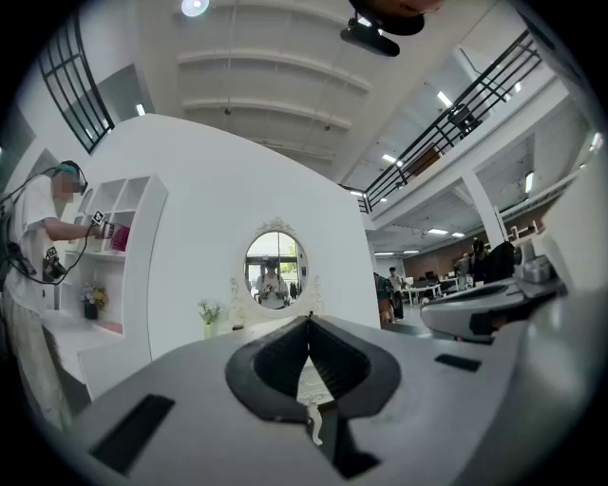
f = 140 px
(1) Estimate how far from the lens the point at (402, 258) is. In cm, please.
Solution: 578.4 centimetres.
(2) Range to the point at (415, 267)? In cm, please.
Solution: 543.8 centimetres.
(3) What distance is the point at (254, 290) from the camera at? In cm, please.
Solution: 91.1 centimetres.
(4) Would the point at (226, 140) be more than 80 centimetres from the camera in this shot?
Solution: Yes.
